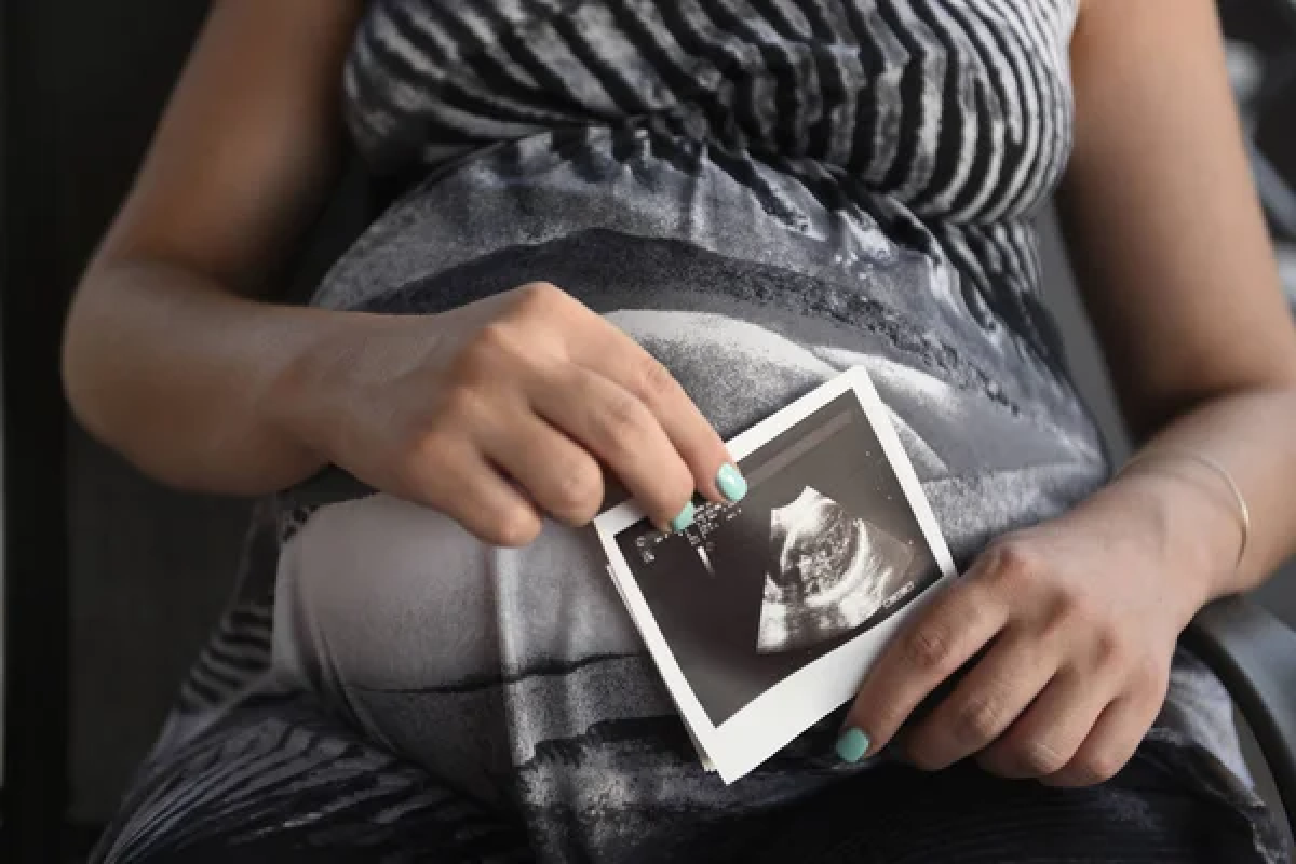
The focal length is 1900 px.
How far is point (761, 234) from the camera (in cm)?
70.6
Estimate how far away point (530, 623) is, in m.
0.662
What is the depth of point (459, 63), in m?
0.734
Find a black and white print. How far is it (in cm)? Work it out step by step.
Pixel: (783, 569)
Endpoints: (683, 711), (886, 417)
Apparent size = sqrt((886 - 683)**2 + (711 - 417)**2) = 357 px
Real size ~ 12.3 cm
Distance = focal length * real size / apparent size = 1900 * 12.3 / 357 = 65.5 cm
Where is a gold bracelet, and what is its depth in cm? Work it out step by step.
Pixel: (1217, 469)
Endpoints: (1156, 448), (1249, 521)
Apparent size = sqrt((1249 - 1156)**2 + (521 - 448)**2) = 118 px
Real size ~ 4.6 cm
Distance = focal length * real size / apparent size = 1900 * 4.6 / 118 = 74.1 cm
